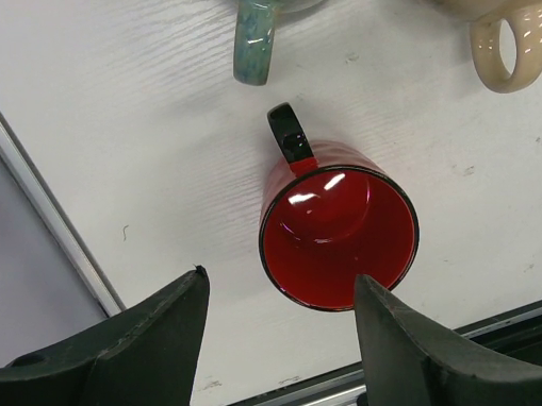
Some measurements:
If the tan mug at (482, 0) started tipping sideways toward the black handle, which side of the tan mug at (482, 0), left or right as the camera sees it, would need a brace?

Left

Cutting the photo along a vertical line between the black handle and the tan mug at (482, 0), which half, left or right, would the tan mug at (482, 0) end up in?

Right

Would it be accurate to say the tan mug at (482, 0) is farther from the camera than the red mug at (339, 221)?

No

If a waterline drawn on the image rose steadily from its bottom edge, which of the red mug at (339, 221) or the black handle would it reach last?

The black handle

